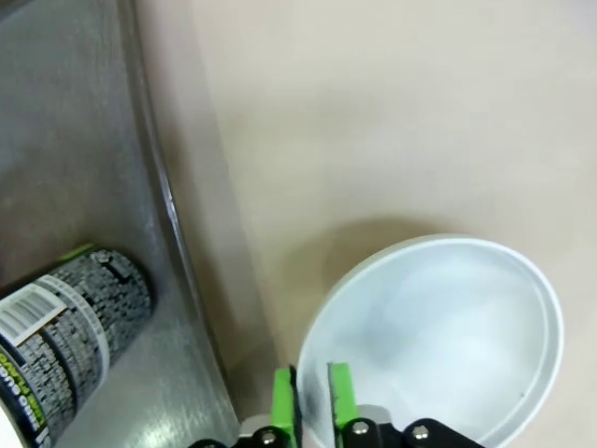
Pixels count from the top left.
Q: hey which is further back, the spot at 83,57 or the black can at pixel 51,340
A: The spot at 83,57
